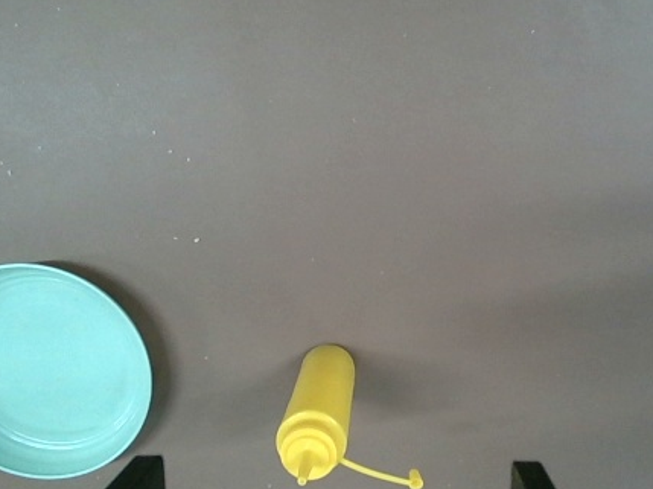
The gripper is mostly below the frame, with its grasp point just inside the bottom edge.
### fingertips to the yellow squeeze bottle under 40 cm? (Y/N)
Y.

